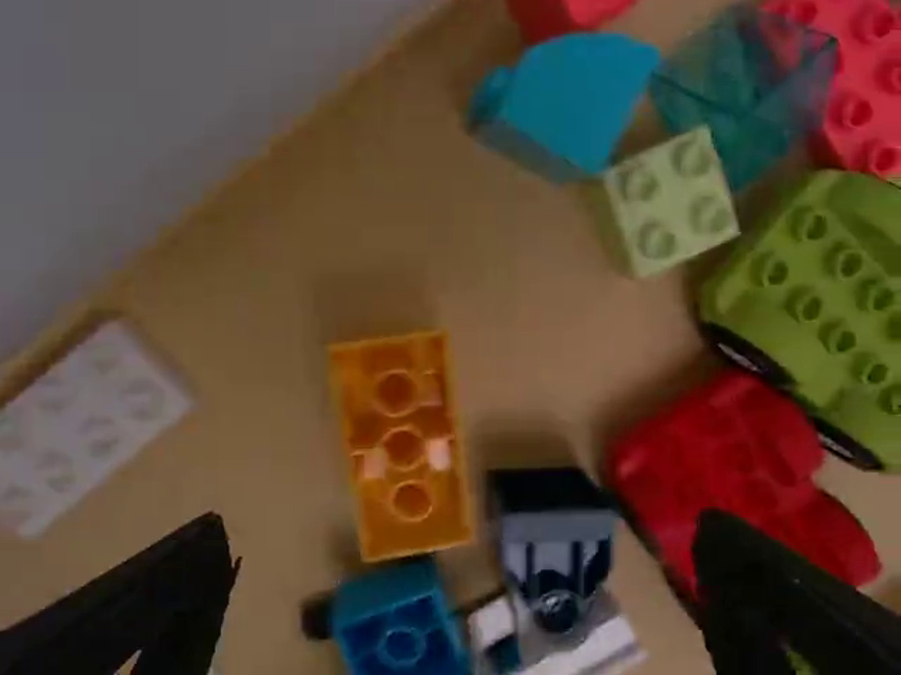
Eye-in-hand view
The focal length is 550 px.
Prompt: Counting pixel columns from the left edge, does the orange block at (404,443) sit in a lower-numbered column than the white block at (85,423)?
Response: no

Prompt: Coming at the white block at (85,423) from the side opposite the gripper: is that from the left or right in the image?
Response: left

